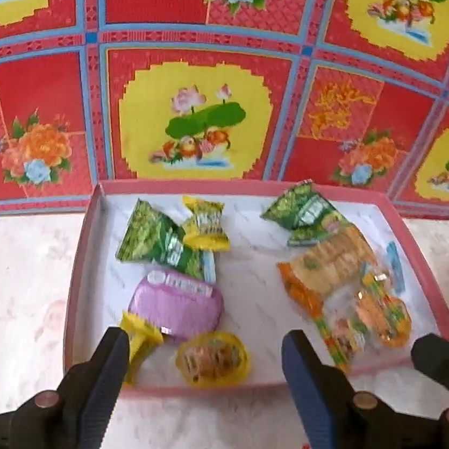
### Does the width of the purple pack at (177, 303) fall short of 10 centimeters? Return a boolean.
True

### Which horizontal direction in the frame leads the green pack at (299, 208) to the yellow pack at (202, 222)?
left

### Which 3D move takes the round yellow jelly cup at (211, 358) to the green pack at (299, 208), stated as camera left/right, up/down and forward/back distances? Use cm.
right 7.5, up 9.9, forward 7.5

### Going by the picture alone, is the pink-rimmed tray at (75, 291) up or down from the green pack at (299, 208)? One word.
down

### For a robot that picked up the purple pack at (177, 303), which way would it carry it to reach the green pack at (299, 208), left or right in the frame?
right

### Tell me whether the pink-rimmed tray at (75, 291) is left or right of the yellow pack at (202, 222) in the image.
left

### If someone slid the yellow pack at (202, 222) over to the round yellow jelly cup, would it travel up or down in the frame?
down

